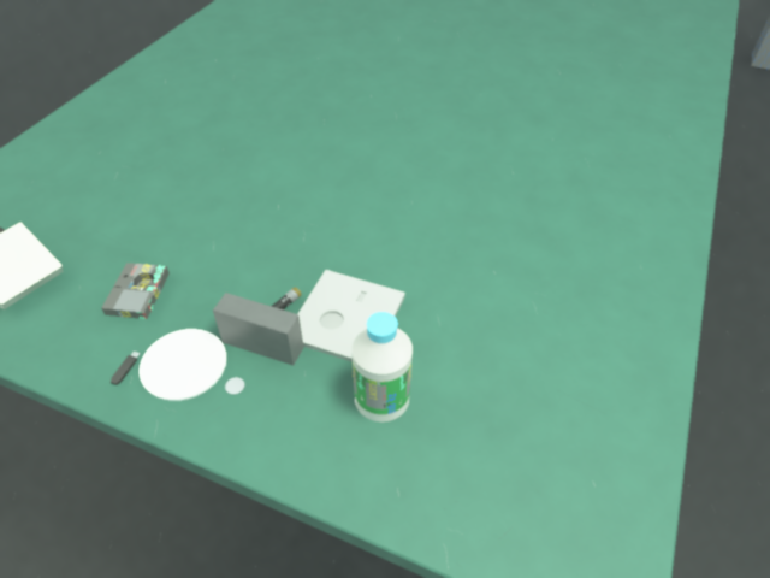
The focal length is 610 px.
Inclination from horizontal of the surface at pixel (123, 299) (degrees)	0
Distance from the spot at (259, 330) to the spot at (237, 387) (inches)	2.8
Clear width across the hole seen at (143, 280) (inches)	1.1
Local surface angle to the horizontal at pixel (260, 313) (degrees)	0
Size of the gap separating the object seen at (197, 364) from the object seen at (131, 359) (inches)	0.3
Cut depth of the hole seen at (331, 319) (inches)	0.2
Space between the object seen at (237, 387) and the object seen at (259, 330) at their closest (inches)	1.5
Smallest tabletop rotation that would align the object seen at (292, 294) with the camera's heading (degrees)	39
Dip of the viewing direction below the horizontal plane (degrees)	48
